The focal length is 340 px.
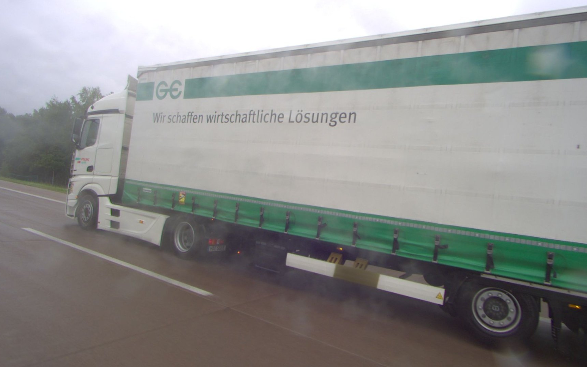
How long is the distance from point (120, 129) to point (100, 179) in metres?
1.41

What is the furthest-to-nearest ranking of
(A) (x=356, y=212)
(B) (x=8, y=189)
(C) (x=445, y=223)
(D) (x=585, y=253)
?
1. (B) (x=8, y=189)
2. (A) (x=356, y=212)
3. (C) (x=445, y=223)
4. (D) (x=585, y=253)

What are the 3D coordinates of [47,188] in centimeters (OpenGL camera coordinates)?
(-1650, -37, -2330)

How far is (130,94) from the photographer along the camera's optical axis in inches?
336

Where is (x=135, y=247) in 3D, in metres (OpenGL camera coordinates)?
(-3.40, -1.34, -7.34)

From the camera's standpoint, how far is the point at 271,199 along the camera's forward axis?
5.78m

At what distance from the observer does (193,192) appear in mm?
6808

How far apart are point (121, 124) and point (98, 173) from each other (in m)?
1.46

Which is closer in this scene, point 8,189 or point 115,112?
point 115,112

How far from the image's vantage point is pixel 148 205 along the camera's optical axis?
7.37m

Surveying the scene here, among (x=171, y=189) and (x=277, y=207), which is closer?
(x=277, y=207)

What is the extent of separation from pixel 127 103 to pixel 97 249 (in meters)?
3.49

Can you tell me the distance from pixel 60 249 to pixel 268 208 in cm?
420

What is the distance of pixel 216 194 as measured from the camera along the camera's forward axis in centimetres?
644

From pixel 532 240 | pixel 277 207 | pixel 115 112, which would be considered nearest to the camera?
pixel 532 240

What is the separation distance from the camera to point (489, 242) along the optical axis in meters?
4.06

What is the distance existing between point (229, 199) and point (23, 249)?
12.5 ft

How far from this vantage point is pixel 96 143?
8.69 m

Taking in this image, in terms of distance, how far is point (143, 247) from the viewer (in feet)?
24.3

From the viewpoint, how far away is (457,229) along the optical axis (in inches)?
170

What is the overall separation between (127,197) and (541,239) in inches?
312

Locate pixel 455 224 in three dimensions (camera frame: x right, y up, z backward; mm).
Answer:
(2160, -526, -4369)

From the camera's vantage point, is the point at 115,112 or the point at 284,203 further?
the point at 115,112
